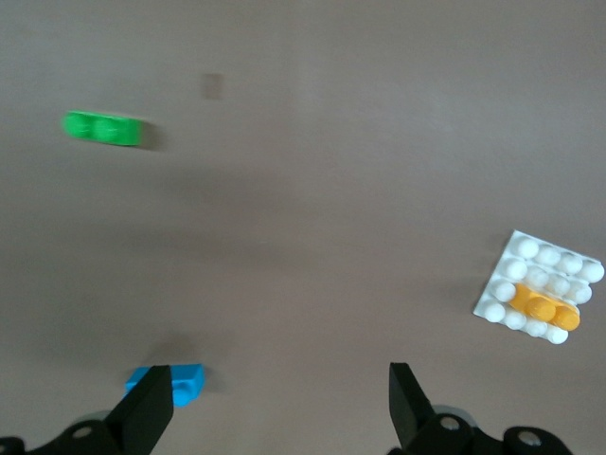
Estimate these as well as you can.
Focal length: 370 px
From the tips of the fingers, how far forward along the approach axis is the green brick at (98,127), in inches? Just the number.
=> 9.9
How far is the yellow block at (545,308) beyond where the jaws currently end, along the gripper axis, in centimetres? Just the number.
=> 28.4
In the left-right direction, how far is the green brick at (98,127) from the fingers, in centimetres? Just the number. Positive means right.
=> -22.0
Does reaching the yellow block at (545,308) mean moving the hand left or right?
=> right
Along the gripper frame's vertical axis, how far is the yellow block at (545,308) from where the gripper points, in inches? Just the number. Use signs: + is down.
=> 2.3
